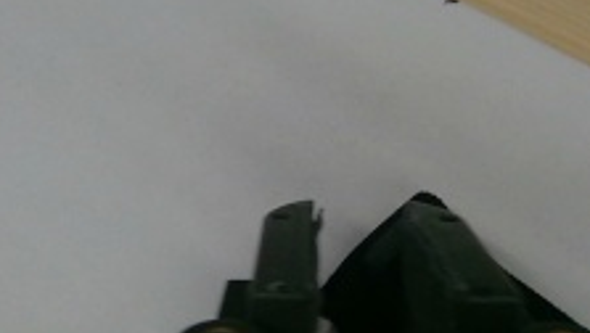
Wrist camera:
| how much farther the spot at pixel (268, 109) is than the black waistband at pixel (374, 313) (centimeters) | 5 |
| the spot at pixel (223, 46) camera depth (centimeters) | 15 |
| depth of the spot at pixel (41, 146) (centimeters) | 14 |
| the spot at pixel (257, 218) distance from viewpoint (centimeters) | 13 |
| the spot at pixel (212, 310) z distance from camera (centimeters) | 11 |
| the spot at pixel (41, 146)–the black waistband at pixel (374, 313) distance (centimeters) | 9 |
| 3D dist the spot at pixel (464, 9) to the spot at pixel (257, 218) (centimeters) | 8 |
